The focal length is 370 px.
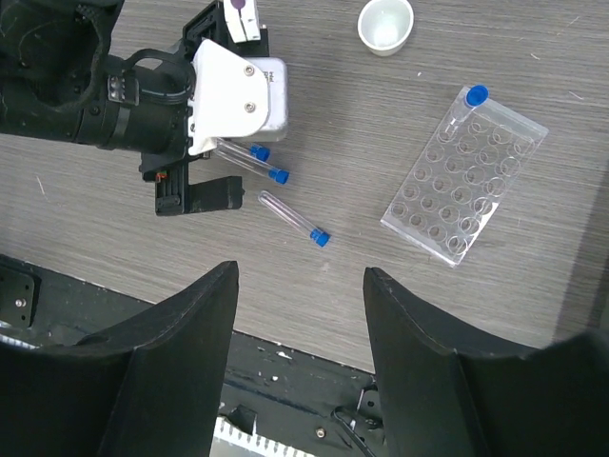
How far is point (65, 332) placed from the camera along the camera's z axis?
45.3 centimetres

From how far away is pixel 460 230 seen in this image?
334 millimetres

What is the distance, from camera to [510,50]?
0.320 metres

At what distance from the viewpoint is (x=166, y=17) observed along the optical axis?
392 millimetres

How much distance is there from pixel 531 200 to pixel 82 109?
0.348 m

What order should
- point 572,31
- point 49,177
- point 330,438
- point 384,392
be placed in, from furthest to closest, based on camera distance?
point 49,177
point 330,438
point 572,31
point 384,392

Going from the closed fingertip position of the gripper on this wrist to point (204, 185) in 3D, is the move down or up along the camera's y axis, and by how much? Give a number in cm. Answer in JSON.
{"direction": "up", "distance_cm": 4.9}

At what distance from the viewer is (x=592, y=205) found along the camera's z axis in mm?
314

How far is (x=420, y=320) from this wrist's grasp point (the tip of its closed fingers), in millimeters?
68

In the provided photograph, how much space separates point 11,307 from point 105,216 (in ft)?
0.595

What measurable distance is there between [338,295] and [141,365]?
0.319m

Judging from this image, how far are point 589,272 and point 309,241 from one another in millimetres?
250

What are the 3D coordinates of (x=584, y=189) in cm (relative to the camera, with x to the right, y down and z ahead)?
(23.8, -3.3, 31.5)

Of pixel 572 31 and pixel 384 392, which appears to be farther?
pixel 572 31

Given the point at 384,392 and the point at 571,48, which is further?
the point at 571,48

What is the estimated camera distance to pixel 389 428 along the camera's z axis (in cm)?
10.3

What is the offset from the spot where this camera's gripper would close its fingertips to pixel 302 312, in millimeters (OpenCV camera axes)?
(-1, 69, 234)

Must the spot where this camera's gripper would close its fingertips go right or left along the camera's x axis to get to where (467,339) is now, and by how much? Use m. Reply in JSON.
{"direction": "right", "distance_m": 0.035}

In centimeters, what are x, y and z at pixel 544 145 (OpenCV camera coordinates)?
(20.7, -7.2, 32.0)

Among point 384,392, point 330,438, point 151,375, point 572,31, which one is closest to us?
point 151,375

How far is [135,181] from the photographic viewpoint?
1.365 feet

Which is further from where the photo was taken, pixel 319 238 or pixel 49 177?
pixel 49 177

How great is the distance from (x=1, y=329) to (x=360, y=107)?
525mm

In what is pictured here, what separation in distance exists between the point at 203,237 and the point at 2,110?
0.230 meters

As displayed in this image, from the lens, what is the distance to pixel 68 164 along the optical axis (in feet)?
1.431

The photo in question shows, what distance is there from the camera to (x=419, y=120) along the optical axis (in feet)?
1.122

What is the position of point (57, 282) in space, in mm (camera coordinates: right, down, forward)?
(-306, 67, 454)
